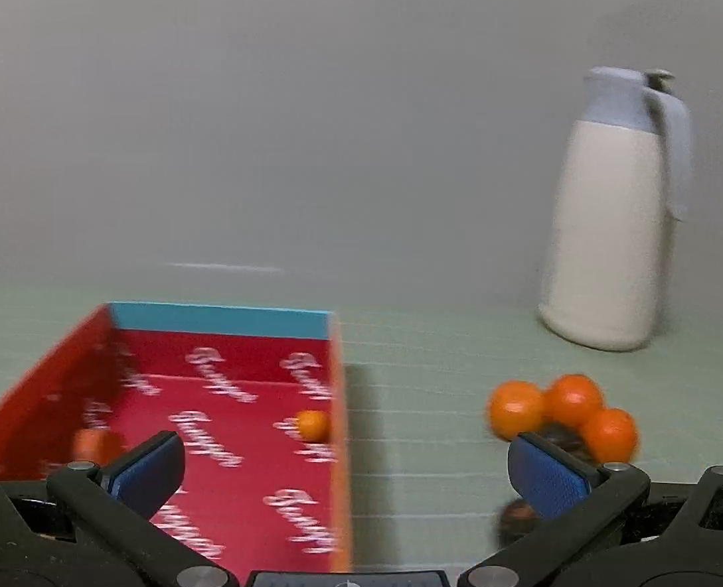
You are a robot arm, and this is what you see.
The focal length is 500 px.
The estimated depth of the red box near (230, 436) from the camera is 28.1cm.
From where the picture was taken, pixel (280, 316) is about 33.0cm away.
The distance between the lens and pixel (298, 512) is 22.8cm.
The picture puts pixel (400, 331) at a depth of 45.3cm.
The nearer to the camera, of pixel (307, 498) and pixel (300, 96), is pixel (307, 498).
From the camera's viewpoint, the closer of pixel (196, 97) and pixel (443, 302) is pixel (196, 97).
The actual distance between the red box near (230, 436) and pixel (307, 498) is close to 6.9cm.
